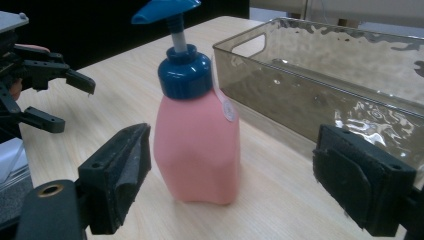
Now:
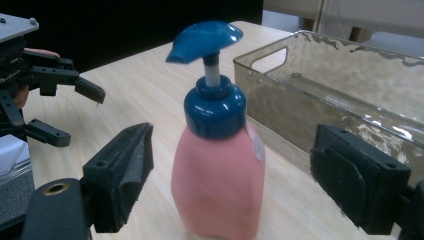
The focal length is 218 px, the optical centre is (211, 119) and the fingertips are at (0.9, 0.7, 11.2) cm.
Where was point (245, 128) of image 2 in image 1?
[213, 91]
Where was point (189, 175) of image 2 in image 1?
[167, 136]
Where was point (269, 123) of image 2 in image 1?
[250, 103]
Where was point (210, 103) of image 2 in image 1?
[180, 66]
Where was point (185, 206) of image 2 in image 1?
[167, 168]
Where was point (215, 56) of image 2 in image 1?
[180, 23]
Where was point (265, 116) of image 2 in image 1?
[246, 97]
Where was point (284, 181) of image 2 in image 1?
[263, 151]
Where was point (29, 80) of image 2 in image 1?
[22, 73]
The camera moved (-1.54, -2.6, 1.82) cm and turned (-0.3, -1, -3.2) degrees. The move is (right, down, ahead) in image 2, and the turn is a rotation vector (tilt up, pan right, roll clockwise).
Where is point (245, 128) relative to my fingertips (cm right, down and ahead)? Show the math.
Same point in image 1: (213, 91)
Lens distortion: small
Without the rotation = (213, 91) rotated by (0.3, 1, 3.2) degrees = (218, 90)
Shift in y = 90 − 128 = -38 px
Pixels from centre = 90 − 119 = -29 px
Depth = (focal length × move down − pixels from centre × move ahead) / shift = (218 × (-2.6) − (-29) × 1.82) / (-38) = (-566.8 − (-52.78)) / (-38) = -514.02 / (-38) = 13.5 cm
Right of the camera = (x − centre x) × depth / focal length = (245 − 211) × 13.5 / 218 = 2.1 cm
Down from the camera = (y − centre y) × depth / focal length = (128 − 119) × 13.5 / 218 = 0.6 cm
Offset = (right, down, depth) − fingertips = (2.1, 0.6, 13.5) − (0.9, 0.7, 11.2) = (1.2, -0.1, 2.3) cm
Is that point where the fingertips would close? no
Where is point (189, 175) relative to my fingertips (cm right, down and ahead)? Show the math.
Same point in image 1: (167, 136)
Lens distortion: small
Without the rotation = (167, 136) rotated by (0.3, 1, 3.2) degrees = (170, 132)
Shift in y = 132 − 175 = -43 px
Pixels from centre = 132 − 119 = 13 px
Depth = (focal length × move down − pixels from centre × move ahead) / shift = (218 × (-2.6) − 13 × 1.82) / (-43) = (-566.8 − 23.66) / (-43) = -590.46 / (-43) = 13.7 cm
Right of the camera = (x − centre x) × depth / focal length = (189 − 211) × 13.7 / 218 = -1.4 cm
Down from the camera = (y − centre y) × depth / focal length = (175 − 119) × 13.7 / 218 = 3.5 cm
Offset = (right, down, depth) − fingertips = (-1.4, 3.5, 13.7) − (0.9, 0.7, 11.2) = (-2.3, 2.8, 2.5) cm
Is that point where the fingertips would close? no
